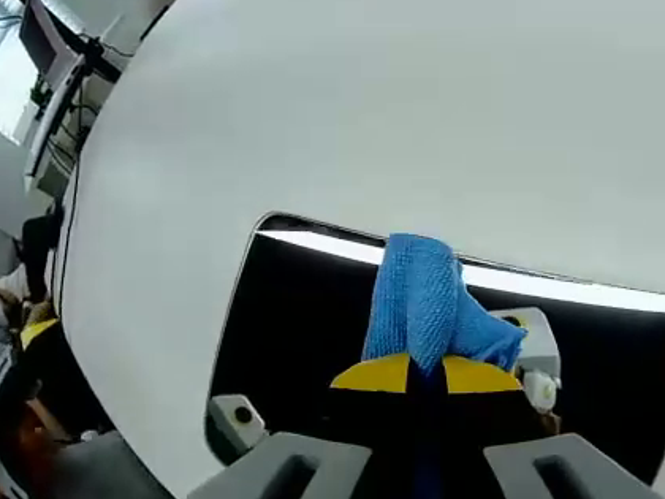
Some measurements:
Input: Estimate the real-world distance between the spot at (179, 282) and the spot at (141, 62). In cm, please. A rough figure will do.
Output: Approximately 50 cm.
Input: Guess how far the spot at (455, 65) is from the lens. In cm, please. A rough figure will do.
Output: Approximately 17 cm.
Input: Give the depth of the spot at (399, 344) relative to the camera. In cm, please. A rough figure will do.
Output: Approximately 11 cm.
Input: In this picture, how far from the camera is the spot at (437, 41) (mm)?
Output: Approximately 182 mm.
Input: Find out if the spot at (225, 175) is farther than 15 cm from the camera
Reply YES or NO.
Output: YES.
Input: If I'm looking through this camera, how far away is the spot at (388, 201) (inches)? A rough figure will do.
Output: Approximately 7 in.
